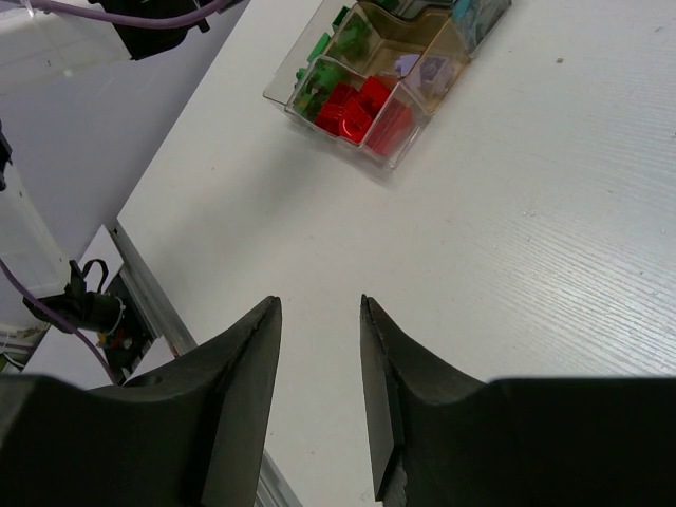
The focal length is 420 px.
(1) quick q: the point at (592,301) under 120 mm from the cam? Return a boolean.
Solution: False
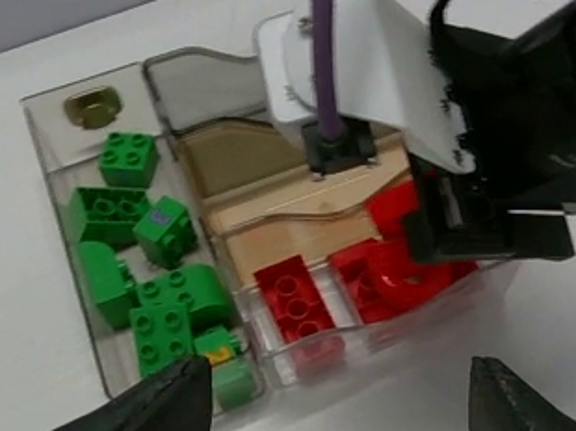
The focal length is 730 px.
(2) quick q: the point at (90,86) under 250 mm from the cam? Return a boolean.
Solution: False
